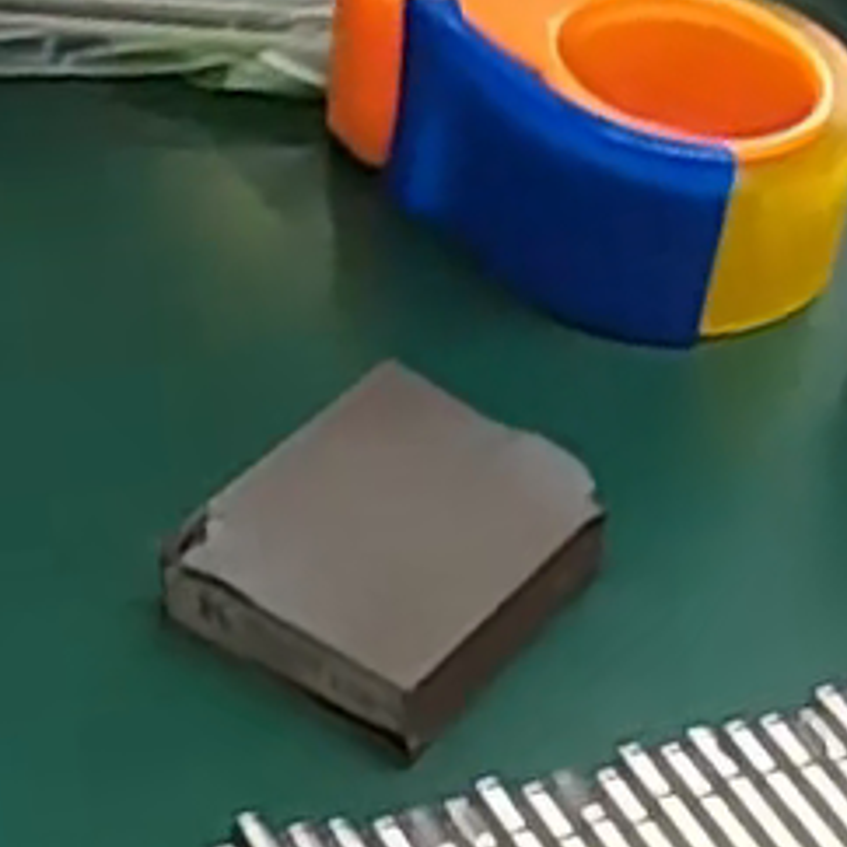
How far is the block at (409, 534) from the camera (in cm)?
46.0
